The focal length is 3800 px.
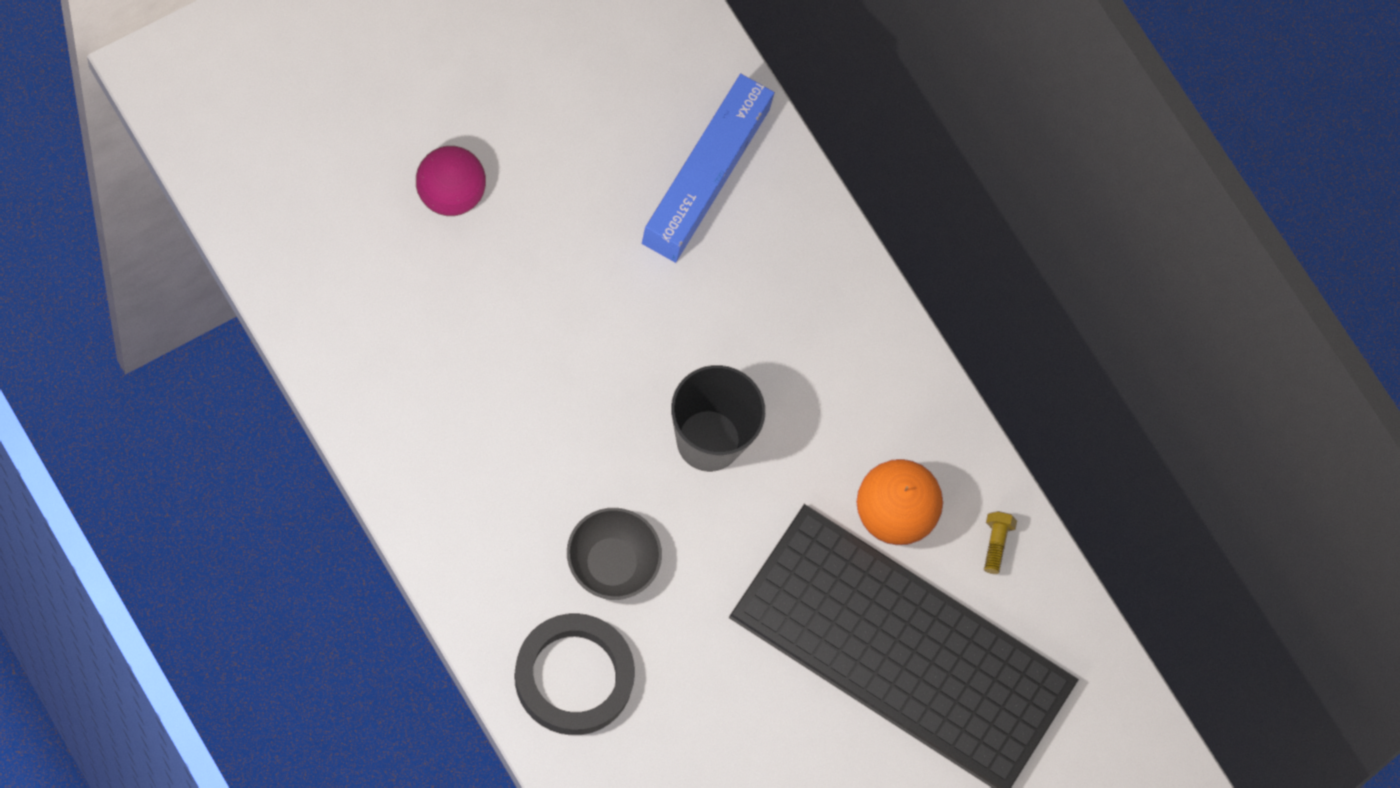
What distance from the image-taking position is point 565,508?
3511mm

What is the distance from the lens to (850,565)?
3504mm

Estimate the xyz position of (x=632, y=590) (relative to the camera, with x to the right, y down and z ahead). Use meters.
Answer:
(-0.062, 0.180, 3.474)

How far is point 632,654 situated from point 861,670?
0.688 feet

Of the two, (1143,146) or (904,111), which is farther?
(904,111)

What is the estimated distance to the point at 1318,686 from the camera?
3729 mm

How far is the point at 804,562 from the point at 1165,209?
0.464 meters

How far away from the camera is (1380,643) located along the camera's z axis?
139.08 inches

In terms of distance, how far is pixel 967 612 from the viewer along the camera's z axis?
11.485 feet

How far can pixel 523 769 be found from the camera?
342.9cm

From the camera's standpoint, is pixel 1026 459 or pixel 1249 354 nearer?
pixel 1249 354

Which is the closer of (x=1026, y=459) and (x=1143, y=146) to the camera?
(x=1143, y=146)

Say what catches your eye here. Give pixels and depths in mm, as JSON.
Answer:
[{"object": "bolt", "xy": [997, 539], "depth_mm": 3519}]

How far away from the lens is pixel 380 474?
3.505 meters

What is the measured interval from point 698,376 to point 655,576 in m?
0.187

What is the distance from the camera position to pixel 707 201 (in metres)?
3.573

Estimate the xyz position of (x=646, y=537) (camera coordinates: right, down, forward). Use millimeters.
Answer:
(-49, 132, 3490)

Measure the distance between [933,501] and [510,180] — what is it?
513 millimetres
